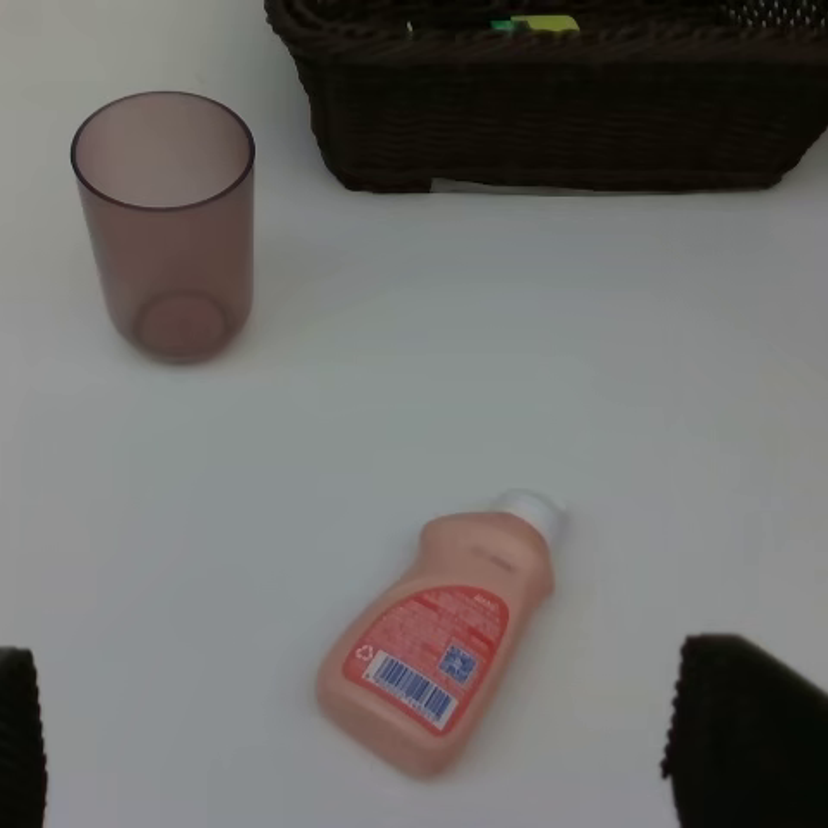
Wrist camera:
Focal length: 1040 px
Right or left: which way to slide the gripper toward the pink bottle at 444,652? Reply in plain English.
The pink bottle at 444,652? right.

if the hand moves 20 inches straight ahead, does it still fall short of the pink bottle at 444,652
no

